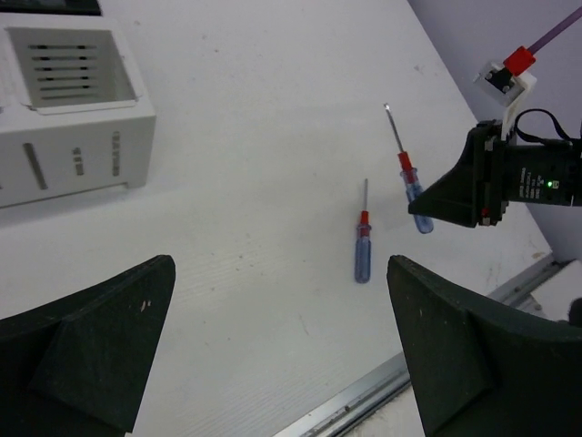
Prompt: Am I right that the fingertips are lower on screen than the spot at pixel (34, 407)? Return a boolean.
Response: false

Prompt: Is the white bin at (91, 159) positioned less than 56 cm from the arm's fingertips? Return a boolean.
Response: true

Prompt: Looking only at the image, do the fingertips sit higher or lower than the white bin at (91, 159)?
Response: lower

